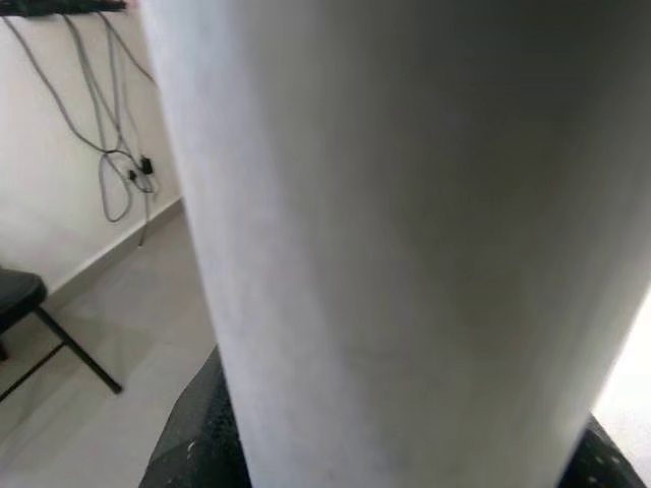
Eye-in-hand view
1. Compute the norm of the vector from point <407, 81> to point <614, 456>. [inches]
Approximately 2.5 in.
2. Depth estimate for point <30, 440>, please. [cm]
Approximately 93.1 cm.
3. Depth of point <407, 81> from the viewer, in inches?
Approximately 2.0 in.
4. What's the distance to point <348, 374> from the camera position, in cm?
Approximately 6.0 cm.
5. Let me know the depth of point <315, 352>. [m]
Approximately 0.061 m.
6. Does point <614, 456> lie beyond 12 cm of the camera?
No.
